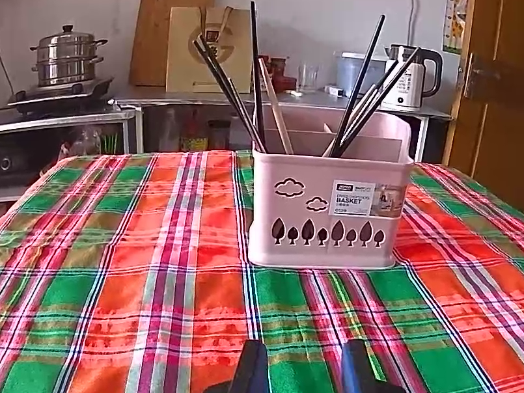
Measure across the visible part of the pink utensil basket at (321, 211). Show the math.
Actual span: about 13.9 cm
Opposite edges: (254, 184), (404, 193)
Span in the image = sqrt((404 - 254)^2 + (193 - 184)^2) = 150 px
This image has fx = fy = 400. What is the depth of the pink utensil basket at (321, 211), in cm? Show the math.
Depth = focal length * actual span / span in the image = 400 * 13.9 / 150 = 37.1 cm
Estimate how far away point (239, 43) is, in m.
1.29
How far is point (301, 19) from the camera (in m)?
1.52
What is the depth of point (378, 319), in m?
0.33
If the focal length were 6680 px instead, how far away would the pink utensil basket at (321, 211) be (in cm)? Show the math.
Depth = focal length * actual span / span in the image = 6680 * 13.9 / 150 = 619.0 cm
